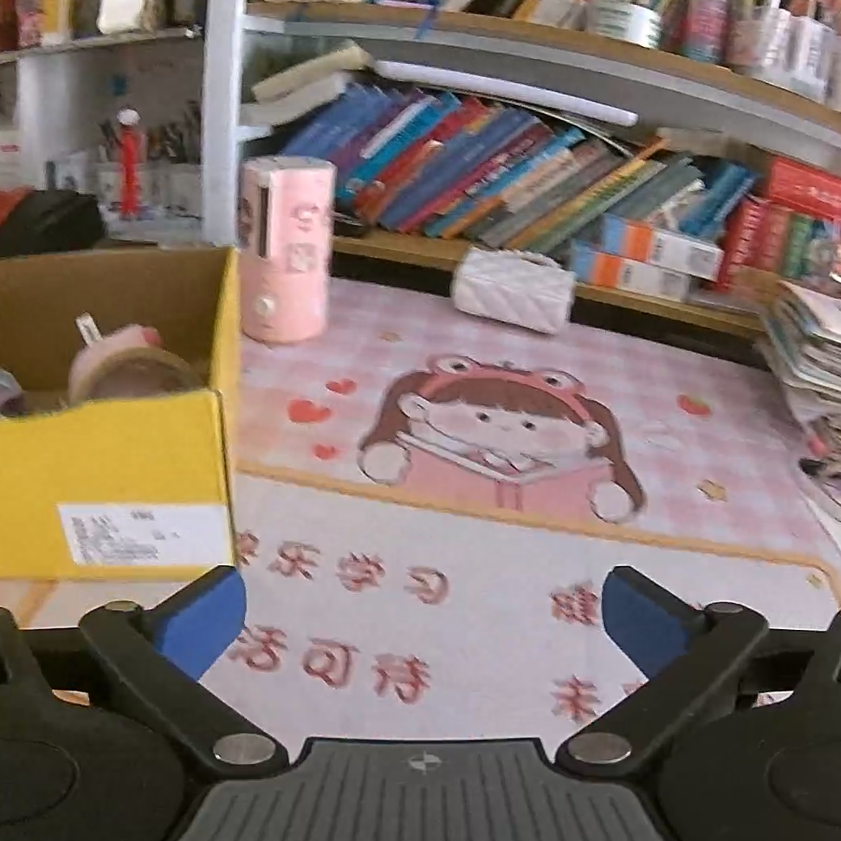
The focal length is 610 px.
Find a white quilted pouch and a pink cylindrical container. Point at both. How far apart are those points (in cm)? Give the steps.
White quilted pouch: pixel (512, 289), depth: about 59.8 cm
Pink cylindrical container: pixel (287, 249), depth: about 49.1 cm
Offset across the image: about 20.7 cm
Depth offset = 59.8 - 49.1 = 10.7 cm
Distance = sqrt(offset across the image^2 + depth offset^2) = sqrt(20.7^2 + 10.7^2) = 23.3 cm
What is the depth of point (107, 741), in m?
0.05
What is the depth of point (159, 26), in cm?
59.8
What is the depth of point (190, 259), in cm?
40.5
